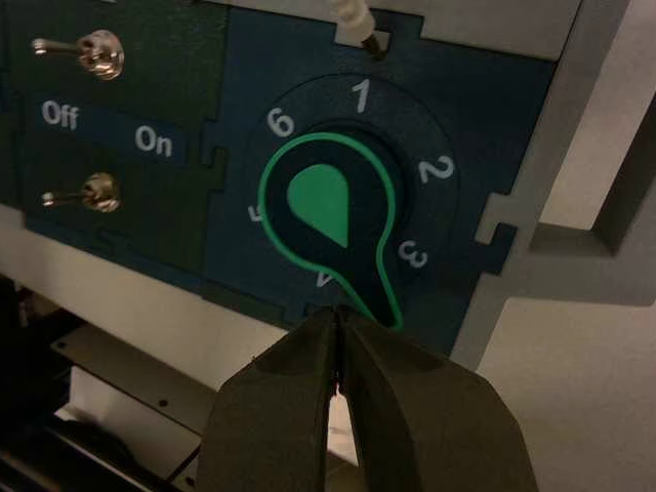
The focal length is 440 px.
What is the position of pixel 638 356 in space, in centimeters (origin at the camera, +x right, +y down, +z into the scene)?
(15.1, 5.4, 21.7)

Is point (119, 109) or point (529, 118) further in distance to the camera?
point (119, 109)

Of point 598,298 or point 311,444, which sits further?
point 598,298

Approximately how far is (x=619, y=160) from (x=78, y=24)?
22.9 cm

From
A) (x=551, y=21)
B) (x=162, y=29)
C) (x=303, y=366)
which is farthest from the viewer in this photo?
(x=162, y=29)

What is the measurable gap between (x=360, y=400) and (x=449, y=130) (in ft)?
0.263

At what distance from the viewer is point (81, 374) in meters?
0.487

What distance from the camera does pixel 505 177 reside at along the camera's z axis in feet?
0.421

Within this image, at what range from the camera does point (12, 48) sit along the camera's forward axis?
0.557ft

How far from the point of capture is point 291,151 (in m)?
0.125

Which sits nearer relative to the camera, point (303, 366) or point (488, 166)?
point (303, 366)

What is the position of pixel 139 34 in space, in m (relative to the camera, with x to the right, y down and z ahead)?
(-0.067, -0.075, 0.151)

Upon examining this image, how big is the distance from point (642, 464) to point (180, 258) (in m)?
0.256

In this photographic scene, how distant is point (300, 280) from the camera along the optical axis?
160 mm

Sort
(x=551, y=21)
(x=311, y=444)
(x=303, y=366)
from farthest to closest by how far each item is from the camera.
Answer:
(x=551, y=21)
(x=303, y=366)
(x=311, y=444)

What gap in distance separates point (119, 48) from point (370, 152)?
4.16 inches

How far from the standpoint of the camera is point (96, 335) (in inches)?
20.54

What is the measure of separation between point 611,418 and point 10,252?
42.6 centimetres

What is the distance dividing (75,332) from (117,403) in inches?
4.25

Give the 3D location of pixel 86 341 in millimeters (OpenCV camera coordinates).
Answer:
(-291, 116, 512)

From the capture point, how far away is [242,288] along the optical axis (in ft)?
0.559

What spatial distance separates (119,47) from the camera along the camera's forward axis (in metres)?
0.155

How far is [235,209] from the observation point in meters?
0.160
